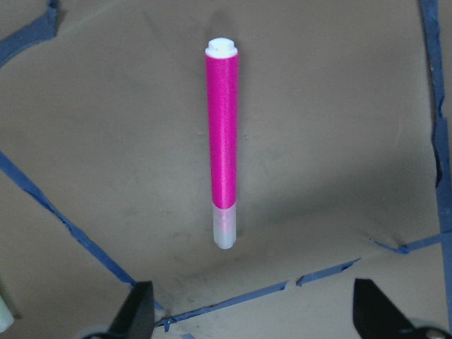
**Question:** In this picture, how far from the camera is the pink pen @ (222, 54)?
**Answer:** 15 centimeters, roughly.

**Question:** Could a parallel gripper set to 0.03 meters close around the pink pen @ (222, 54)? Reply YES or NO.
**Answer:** YES.

